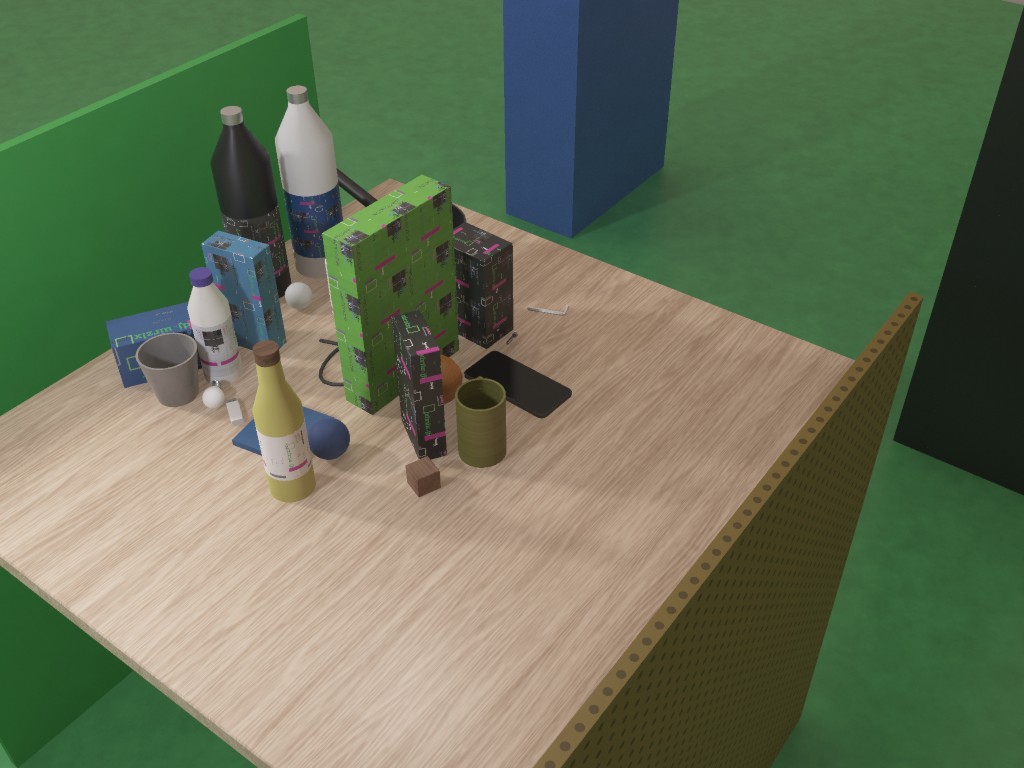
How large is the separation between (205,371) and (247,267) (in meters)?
0.17

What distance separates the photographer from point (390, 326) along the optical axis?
147.0 cm

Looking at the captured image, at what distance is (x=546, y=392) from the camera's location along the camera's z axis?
154.5 cm

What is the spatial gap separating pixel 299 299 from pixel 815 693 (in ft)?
4.36

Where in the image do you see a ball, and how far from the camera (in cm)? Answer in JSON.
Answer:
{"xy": [298, 295], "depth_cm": 168.7}

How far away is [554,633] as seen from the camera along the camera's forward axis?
1.24 meters

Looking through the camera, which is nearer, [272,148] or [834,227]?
[272,148]

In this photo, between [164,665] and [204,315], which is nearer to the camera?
[164,665]

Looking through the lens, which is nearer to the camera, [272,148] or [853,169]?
[272,148]

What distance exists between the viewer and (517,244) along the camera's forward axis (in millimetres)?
1855

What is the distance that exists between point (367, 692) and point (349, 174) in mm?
2915

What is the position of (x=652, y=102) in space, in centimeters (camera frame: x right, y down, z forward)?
(46.9, -94.0, 360.4)

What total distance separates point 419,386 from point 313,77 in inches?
35.95

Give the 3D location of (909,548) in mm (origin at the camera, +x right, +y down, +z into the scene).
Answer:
(921, 381, 2501)

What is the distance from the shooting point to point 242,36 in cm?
479.8

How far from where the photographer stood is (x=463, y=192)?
3748mm

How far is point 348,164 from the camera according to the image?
3906mm

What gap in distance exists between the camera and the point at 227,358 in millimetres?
1551
